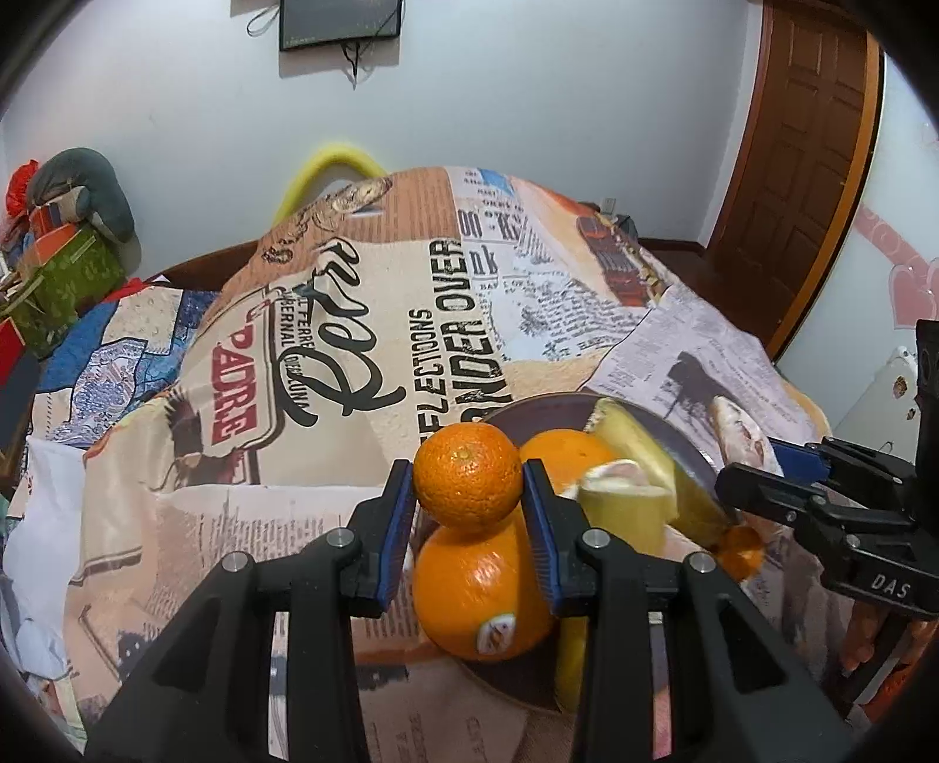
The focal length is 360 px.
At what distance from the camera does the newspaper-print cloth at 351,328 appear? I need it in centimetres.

32.4 cm.

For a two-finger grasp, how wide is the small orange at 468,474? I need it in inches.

1.3 in.

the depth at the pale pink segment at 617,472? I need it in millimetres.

134 mm.

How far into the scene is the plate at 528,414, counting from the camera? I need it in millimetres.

217 mm.

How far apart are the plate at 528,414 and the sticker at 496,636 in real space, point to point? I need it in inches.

5.4 in.

